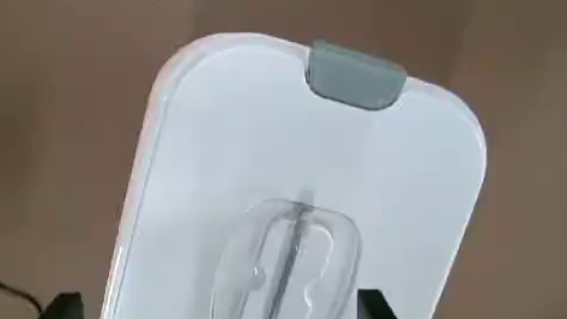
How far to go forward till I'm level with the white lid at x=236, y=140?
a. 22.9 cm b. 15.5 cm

b.

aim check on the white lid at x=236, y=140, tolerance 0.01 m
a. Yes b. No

b.

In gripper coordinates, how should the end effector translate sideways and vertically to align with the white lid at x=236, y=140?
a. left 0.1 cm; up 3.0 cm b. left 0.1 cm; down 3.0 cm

a.

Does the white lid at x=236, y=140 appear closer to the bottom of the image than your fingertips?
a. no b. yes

a.

